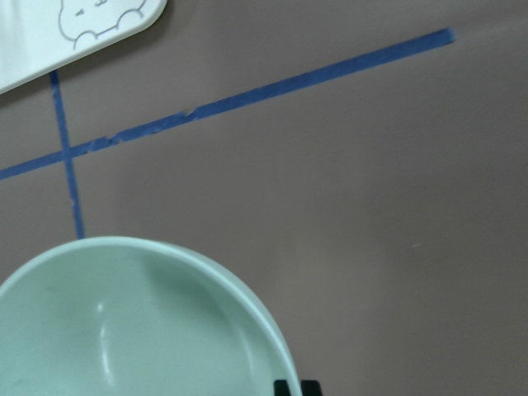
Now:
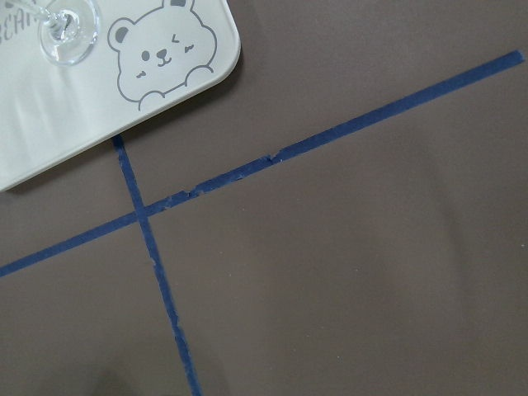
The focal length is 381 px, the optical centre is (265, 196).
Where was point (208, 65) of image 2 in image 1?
[139, 9]
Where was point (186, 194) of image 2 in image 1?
[107, 140]
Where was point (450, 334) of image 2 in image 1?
[325, 320]
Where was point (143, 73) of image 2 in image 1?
[82, 11]
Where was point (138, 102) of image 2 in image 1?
[73, 41]
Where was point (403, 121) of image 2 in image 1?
[316, 94]
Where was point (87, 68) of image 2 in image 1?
[34, 0]
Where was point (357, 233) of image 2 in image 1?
[255, 204]
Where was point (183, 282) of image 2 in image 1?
[95, 226]
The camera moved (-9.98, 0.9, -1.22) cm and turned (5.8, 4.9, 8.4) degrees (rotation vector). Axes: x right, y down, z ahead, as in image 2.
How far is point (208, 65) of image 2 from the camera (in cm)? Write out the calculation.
In image 1: (139, 9)
Lens distortion: small
With the camera's turn undone = (139, 9) rotated by (-5.8, -4.9, -8.4) degrees = (84, 71)
Disparity in x = 84 - 208 = -124 px
Pixels from centre = 84 - 265 = -181 px
Depth = (focal length * move right - pixels from centre * move ahead) / disparity = (381 * (-9.98) - (-181) * (-1.22)) / (-124) = (-3802.38 - 220.82) / (-124) = -4023.2 / (-124) = 32.4 cm
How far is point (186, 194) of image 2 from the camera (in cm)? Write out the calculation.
In image 1: (107, 140)
Lens distortion: small
With the camera's turn undone = (107, 140) rotated by (-5.8, -4.9, -8.4) degrees = (65, 204)
Disparity in x = 65 - 186 = -121 px
Pixels from centre = 65 - 265 = -200 px
Depth = (focal length * move right - pixels from centre * move ahead) / disparity = (381 * (-9.98) - (-200) * (-1.22)) / (-121) = (-3802.38 - 244) / (-121) = -4046.38 / (-121) = 33.4 cm
